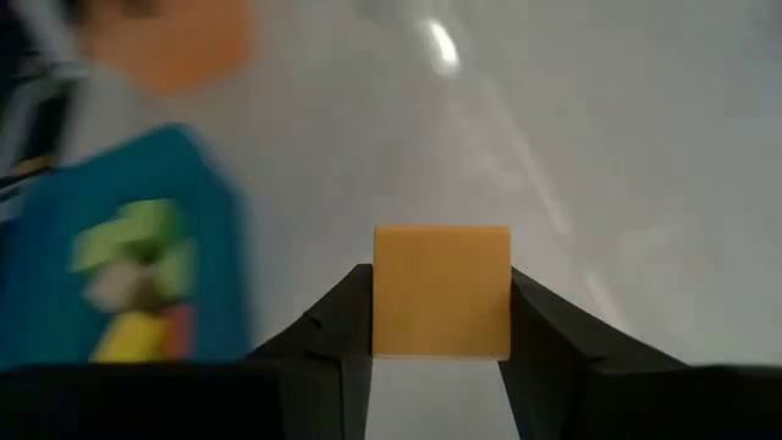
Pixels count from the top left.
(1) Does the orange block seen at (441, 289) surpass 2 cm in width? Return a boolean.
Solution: True
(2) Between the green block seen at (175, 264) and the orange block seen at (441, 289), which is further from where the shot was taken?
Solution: The green block is further away.
